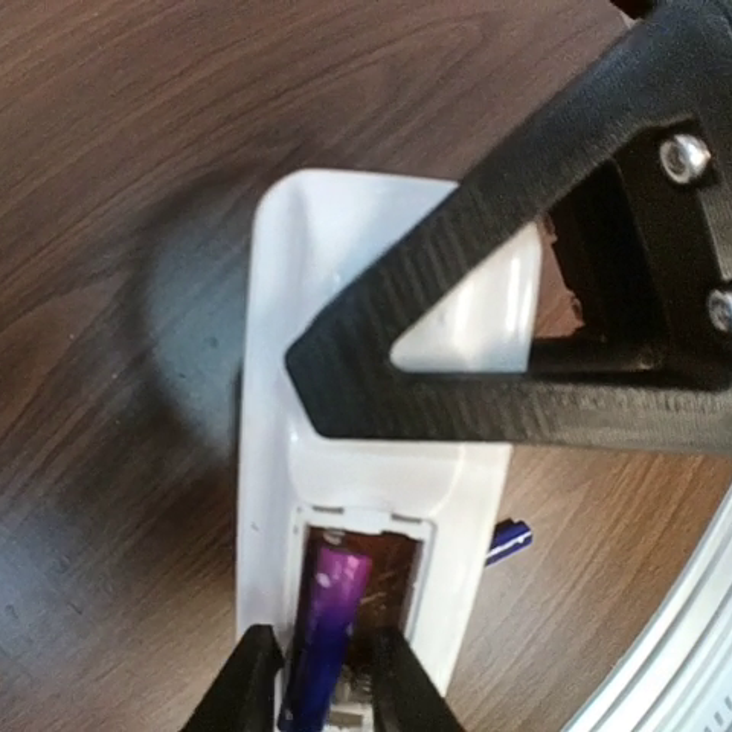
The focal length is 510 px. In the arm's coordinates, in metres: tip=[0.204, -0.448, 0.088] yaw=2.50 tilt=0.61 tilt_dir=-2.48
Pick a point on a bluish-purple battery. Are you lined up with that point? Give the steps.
Bluish-purple battery: at (331, 618)
Going straight down, the gripper lands at: (323, 647)
Error right in the picture ≈ 0.000 m
Error up in the picture ≈ 0.008 m
Picture right, in the arm's axes = (cos(yaw), sin(yaw)) = (cos(2.50), sin(2.50)) = (-0.801, 0.598)
Picture up, in the arm's axes = (-sin(yaw), cos(yaw)) = (-0.598, -0.801)
Move = error right · picture right + error up · picture up = 0.000 · (-0.801, 0.598) + 0.008 · (-0.598, -0.801) = (-0.005, -0.006) m
New position = tip + move = (0.204, -0.448) + (-0.005, -0.006) = (0.199, -0.454) m
Length of the move = √((-0.005)² + (-0.006)²) = 0.008 m
Lined up (within 0.02 m)? 0.008 < 0.02, so yes
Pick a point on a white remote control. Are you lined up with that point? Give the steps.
White remote control: at (276, 459)
Going straight down, the gripper lands at: (323, 647)
Error right in the picture ≈ -0.010 m
Error up in the picture ≈ 0.039 m
Picture right, in the arm's axes = (cos(yaw), sin(yaw)) = (cos(2.50), sin(2.50)) = (-0.801, 0.598)
Picture up, in the arm's axes = (-sin(yaw), cos(yaw)) = (-0.598, -0.801)
Move = error right · picture right + error up · picture up = -0.010 · (-0.801, 0.598) + 0.039 · (-0.598, -0.801) = (-0.015, -0.037) m
New position = tip + move = (0.204, -0.448) + (-0.015, -0.037) = (0.189, -0.485) m
Length of the move = √((-0.015)² + (-0.037)²) = 0.040 m
Lined up (within 0.02 m)? 0.040 ≥ 0.02, so no
